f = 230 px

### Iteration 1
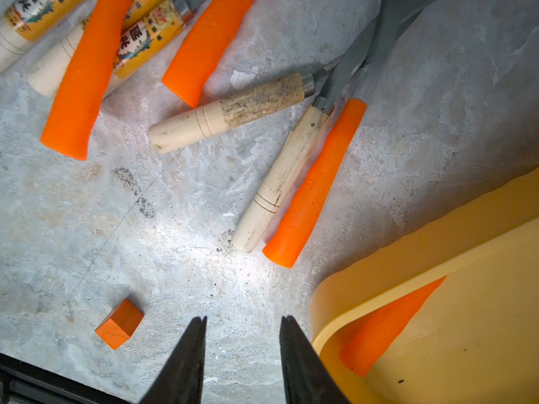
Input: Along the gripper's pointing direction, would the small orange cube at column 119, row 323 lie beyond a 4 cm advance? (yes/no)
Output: Yes
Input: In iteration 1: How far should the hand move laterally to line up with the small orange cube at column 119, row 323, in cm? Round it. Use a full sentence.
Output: The side-to-side move that centers the gripper on the small orange cube at column 119, row 323 is 13 cm left.

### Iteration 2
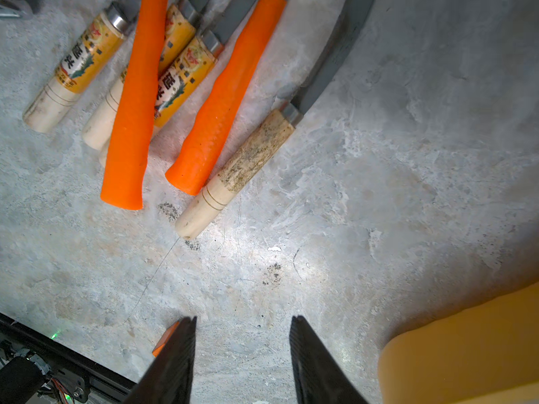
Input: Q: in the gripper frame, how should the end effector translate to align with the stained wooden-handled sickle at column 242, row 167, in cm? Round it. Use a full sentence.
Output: To aim the arm at the stained wooden-handled sickle at column 242, row 167, jog it 0 cm right and 3 cm up.

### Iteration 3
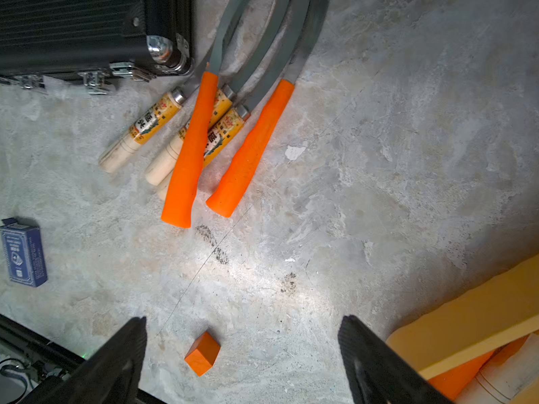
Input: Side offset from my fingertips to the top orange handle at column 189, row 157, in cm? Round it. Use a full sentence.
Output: Measured left/right from the fingertips, the top orange handle at column 189, row 157 sits 5 cm left.
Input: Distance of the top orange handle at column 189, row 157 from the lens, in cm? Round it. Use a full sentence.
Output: The top orange handle at column 189, row 157 is at a depth of 22 cm.

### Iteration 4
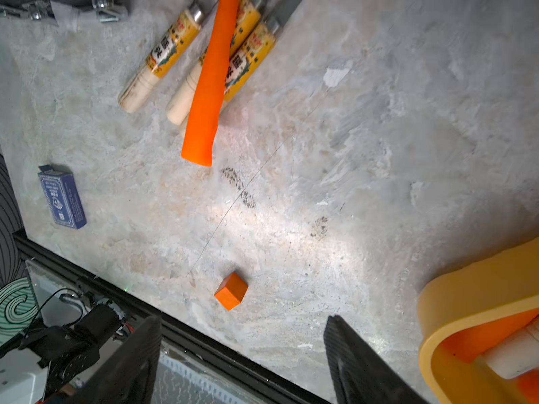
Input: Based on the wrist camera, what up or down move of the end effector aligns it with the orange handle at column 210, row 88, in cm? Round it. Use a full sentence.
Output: Relative to where the jaws point in the wrist view, the orange handle at column 210, row 88 is 8 cm up.
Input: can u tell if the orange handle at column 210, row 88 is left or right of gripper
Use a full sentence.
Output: Horizontally, the orange handle at column 210, row 88 is offset from the gripper to the left.
